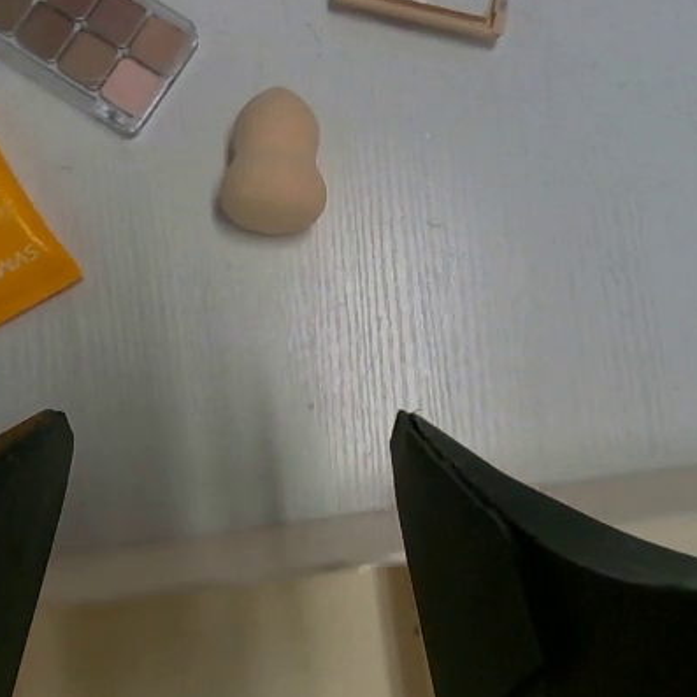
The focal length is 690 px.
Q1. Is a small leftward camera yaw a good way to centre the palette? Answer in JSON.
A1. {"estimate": "yes"}

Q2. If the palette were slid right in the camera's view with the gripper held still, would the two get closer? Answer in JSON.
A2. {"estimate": "yes"}

